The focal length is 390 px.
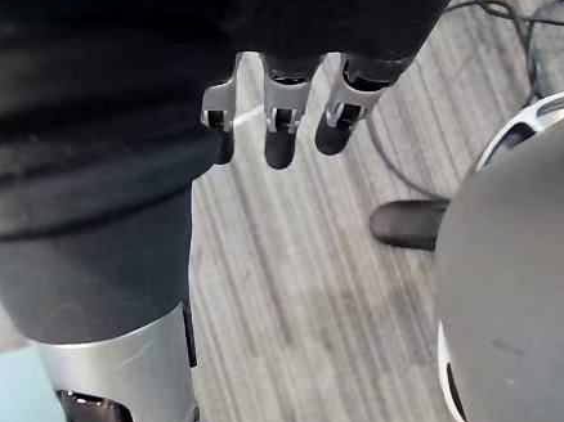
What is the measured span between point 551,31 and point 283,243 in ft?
1.509

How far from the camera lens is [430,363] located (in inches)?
23.28

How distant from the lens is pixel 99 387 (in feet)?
0.202

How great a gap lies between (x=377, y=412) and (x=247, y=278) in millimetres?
303

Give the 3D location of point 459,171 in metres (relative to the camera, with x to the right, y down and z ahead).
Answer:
(0.248, -0.054, 0.594)

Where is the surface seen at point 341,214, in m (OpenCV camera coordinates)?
(0.094, 0.006, 0.646)

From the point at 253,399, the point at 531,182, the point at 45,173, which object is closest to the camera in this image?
the point at 45,173

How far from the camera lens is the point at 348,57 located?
0.121 metres

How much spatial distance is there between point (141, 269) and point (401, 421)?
0.656 meters

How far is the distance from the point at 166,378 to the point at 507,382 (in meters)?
0.143

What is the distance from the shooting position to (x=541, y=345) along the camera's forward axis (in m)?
0.144

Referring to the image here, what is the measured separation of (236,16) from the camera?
6.3 cm

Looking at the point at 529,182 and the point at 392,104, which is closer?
the point at 529,182

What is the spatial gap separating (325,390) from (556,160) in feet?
1.860

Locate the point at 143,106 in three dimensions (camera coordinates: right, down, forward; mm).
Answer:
(-19, -14, 52)

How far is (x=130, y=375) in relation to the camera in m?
0.063

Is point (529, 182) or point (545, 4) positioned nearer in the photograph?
point (529, 182)

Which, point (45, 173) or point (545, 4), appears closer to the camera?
point (45, 173)

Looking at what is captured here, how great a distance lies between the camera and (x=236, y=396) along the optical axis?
68.8cm

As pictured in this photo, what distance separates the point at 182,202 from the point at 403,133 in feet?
1.972

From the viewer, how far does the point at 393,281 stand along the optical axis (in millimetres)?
615

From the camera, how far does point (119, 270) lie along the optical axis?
0.187ft

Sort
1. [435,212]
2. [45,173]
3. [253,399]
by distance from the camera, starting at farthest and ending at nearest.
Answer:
[253,399]
[435,212]
[45,173]
